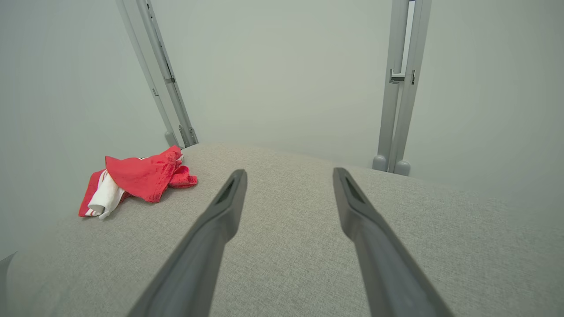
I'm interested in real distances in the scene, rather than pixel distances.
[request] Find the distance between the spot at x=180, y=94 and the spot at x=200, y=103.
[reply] 155 mm
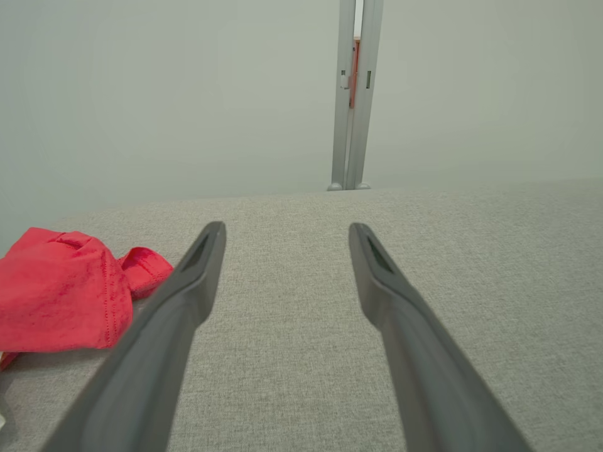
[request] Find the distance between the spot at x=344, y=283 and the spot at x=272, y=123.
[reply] 499 mm
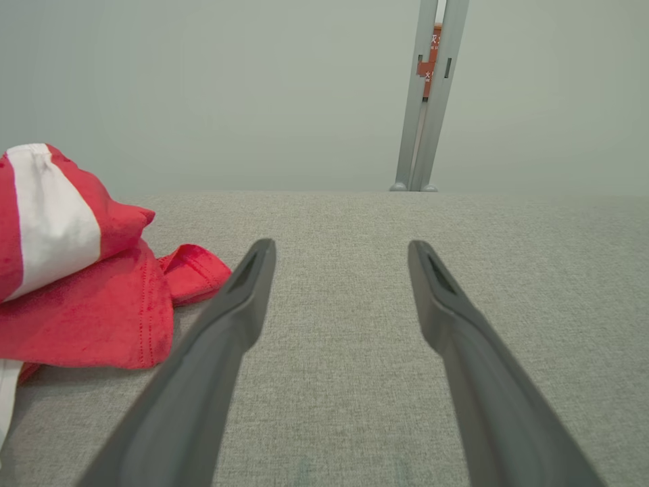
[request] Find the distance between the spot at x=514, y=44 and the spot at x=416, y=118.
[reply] 211 mm
